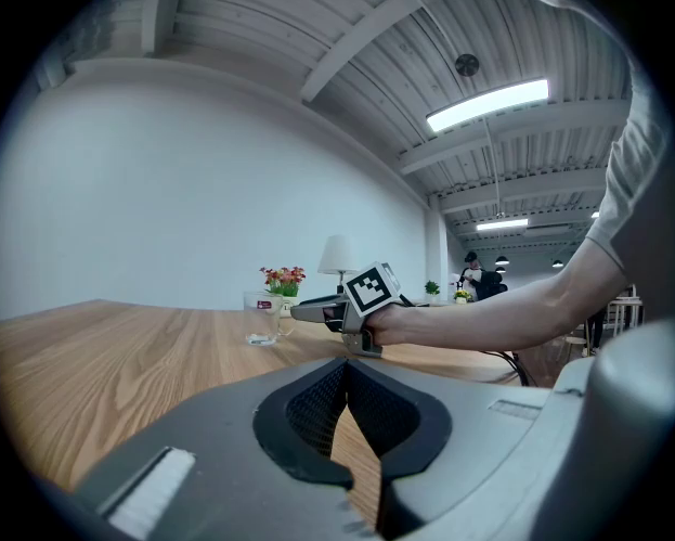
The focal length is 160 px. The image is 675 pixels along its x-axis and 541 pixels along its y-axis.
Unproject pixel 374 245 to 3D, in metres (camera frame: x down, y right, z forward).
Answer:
(-0.274, 0.404, 1.756)

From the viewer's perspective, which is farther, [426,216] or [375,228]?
[426,216]

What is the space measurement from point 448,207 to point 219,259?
3688mm

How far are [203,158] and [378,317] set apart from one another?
48.23 inches

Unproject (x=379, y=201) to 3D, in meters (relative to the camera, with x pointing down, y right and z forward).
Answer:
(-0.846, 0.515, 1.872)

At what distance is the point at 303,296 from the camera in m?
1.211

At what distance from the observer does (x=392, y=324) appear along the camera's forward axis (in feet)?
0.744

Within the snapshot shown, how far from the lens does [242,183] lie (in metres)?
0.884

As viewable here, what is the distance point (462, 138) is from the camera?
1.308m

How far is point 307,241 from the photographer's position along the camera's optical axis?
1.208m

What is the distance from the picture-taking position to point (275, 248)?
1.050 metres

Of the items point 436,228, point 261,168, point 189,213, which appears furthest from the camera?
point 436,228

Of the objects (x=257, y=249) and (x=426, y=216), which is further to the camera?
(x=426, y=216)

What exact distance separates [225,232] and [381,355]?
3.298ft

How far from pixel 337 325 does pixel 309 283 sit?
3.243 ft

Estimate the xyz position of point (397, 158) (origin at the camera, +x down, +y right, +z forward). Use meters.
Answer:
(-1.662, 0.888, 2.079)

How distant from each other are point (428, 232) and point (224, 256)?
3163 millimetres

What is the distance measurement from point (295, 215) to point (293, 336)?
0.997 meters

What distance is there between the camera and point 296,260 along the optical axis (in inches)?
45.27

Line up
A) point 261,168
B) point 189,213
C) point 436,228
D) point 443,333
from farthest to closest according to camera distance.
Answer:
point 436,228 > point 261,168 > point 189,213 > point 443,333

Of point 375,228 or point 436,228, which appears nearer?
point 375,228

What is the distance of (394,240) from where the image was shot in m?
2.046

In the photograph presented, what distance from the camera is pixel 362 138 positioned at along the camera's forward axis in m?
1.612
